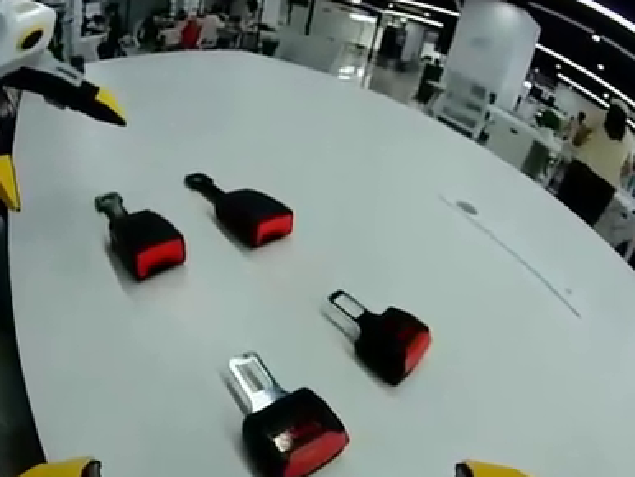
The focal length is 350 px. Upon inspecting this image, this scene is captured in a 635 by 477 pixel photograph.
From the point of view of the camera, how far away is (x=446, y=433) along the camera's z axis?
0.220 m

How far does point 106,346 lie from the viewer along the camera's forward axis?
0.206 m

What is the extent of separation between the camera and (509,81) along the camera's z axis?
13.362ft

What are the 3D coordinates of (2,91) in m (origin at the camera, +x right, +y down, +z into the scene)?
(-0.267, -0.152, 0.196)

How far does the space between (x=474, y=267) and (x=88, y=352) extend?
1.397ft

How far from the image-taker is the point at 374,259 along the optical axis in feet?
1.205

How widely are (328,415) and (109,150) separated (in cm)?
48.2

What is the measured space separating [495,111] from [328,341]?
3036mm

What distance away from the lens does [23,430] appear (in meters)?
0.148

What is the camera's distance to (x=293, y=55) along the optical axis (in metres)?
1.628

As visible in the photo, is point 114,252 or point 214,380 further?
point 114,252

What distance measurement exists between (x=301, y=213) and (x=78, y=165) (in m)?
0.324

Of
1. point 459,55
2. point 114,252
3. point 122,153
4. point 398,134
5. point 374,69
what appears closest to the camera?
point 114,252

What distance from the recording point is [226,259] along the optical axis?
0.311 metres

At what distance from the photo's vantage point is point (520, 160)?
2.597m

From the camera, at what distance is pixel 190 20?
4.607 metres

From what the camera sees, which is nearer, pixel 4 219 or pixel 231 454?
pixel 231 454

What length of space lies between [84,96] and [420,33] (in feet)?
20.353

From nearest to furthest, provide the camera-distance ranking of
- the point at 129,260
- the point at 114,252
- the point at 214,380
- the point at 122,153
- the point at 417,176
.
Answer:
the point at 214,380 → the point at 129,260 → the point at 114,252 → the point at 122,153 → the point at 417,176

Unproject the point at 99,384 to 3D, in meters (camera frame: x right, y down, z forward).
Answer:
(-0.143, 0.093, 0.182)

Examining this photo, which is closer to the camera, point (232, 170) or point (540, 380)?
point (540, 380)

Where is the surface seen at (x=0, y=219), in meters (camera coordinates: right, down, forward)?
(-0.361, -0.042, 0.282)

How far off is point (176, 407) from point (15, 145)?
589 millimetres
